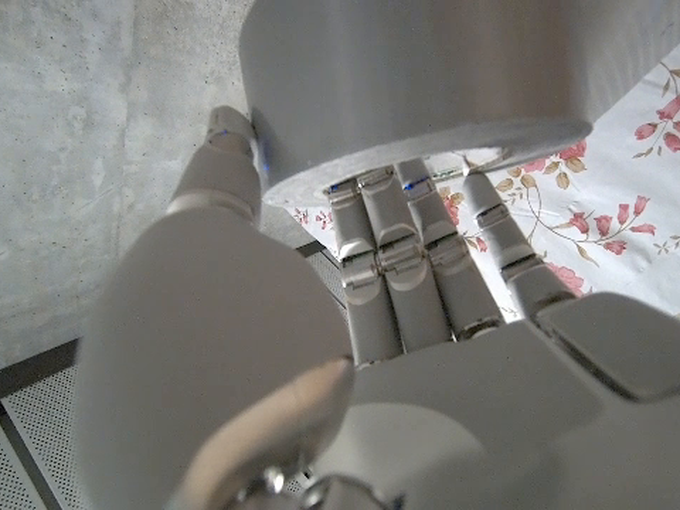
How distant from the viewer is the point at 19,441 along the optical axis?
0.850m

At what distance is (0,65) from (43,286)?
20.48 inches

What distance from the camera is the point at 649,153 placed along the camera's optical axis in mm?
387

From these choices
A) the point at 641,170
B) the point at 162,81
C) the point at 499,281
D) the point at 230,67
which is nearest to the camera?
the point at 641,170

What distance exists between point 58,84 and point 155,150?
0.758ft

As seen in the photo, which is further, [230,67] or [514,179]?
[230,67]

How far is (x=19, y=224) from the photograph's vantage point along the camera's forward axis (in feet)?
2.452

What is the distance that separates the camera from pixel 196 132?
3.000 ft

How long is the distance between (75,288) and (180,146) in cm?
48.4

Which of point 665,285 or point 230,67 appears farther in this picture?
point 230,67

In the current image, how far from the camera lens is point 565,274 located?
464 mm

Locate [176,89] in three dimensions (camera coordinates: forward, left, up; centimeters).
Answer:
(80.5, 39.7, 37.0)

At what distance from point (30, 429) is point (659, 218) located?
1.405m

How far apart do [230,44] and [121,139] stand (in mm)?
341

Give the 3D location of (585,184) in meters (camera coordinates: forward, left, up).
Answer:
(0.433, -0.353, 0.092)

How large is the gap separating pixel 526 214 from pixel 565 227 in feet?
0.186

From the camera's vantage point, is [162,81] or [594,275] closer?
[594,275]

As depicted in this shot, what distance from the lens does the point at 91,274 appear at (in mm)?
954

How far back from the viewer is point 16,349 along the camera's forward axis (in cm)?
93.5

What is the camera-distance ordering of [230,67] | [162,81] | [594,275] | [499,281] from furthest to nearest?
[230,67]
[162,81]
[499,281]
[594,275]

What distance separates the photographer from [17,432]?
86.1cm

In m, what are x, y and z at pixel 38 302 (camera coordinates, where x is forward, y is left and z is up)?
(0.895, 0.805, -0.119)

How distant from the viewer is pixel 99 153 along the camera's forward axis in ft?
2.541
